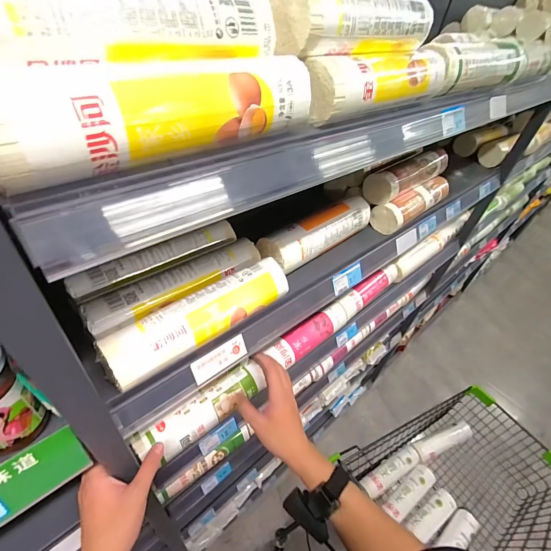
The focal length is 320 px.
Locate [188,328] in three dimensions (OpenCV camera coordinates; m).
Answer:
(-0.101, 0.062, 0.372)

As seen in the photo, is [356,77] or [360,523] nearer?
[356,77]

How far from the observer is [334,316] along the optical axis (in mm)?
724

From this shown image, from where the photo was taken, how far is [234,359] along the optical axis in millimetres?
440

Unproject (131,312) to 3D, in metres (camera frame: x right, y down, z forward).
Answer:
(-0.170, 0.044, 0.378)

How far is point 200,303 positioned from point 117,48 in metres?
0.256

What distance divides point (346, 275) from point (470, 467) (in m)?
1.121

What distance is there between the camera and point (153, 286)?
0.403 m

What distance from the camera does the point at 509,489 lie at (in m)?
1.138

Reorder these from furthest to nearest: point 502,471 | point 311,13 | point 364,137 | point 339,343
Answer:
point 502,471, point 339,343, point 364,137, point 311,13

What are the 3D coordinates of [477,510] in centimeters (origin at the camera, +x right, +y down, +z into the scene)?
(70.2, 81.6, 111.7)

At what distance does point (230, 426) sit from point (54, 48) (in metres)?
0.597

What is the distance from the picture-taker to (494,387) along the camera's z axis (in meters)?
2.109

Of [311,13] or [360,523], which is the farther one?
[360,523]

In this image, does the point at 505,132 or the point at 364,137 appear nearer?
the point at 364,137

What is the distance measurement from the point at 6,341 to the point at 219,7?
281 mm

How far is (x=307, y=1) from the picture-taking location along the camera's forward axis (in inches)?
10.62

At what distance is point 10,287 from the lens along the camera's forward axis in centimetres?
20.1

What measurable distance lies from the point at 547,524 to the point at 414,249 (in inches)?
33.84

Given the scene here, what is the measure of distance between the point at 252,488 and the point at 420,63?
152.2cm

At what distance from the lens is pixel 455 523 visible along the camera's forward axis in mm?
1037

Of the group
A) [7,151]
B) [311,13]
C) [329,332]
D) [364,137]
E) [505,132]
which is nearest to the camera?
[7,151]

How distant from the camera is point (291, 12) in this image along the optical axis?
0.284 m
